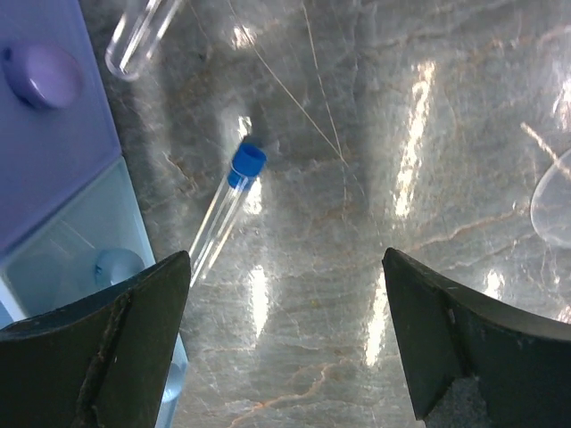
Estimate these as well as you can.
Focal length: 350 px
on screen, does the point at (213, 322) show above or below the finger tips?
below
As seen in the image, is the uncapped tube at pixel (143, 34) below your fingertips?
no
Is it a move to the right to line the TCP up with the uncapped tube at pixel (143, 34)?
no
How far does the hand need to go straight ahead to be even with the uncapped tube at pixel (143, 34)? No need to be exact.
approx. 0.05 meters
